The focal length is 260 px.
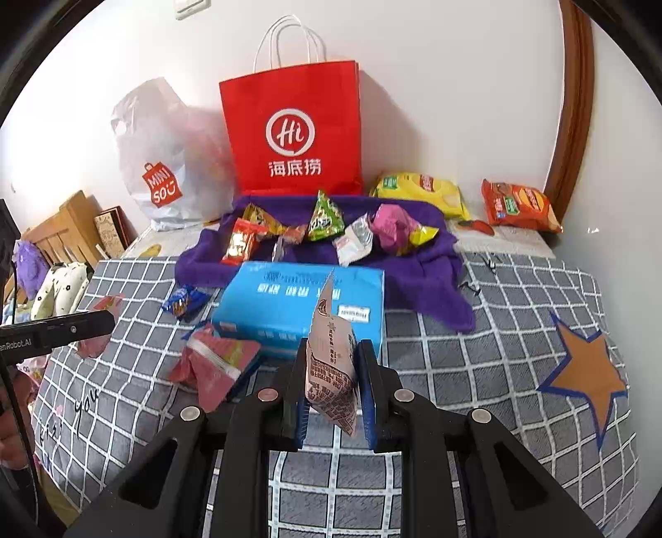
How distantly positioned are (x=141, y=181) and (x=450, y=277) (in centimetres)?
58.0

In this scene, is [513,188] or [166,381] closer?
[166,381]

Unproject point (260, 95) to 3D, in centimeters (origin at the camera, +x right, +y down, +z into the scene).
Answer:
(-12.0, -29.7, 31.2)

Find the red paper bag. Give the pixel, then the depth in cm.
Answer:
(294, 128), 35.5 cm

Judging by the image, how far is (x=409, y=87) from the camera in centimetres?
35.7

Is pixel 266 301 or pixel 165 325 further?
pixel 165 325

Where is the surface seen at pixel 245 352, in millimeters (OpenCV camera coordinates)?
(-80, 62, 209)

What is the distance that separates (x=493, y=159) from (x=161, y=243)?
71.5 cm

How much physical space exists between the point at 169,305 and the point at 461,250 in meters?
0.422

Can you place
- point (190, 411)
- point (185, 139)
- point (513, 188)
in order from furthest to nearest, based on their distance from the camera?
1. point (513, 188)
2. point (185, 139)
3. point (190, 411)

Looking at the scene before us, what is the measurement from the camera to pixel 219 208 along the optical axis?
456 millimetres

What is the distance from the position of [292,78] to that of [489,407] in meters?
0.484

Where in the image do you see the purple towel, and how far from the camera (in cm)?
(414,257), 33.1 cm

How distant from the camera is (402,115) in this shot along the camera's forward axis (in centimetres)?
40.1

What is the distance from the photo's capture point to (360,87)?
0.371 metres

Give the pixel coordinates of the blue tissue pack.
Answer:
(290,302)

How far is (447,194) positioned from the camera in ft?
1.390

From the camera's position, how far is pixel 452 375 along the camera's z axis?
216 millimetres

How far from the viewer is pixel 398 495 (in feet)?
0.450

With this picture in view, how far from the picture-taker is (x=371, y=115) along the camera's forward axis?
0.409 meters

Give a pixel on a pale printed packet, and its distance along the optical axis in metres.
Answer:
(331, 364), 0.089 metres
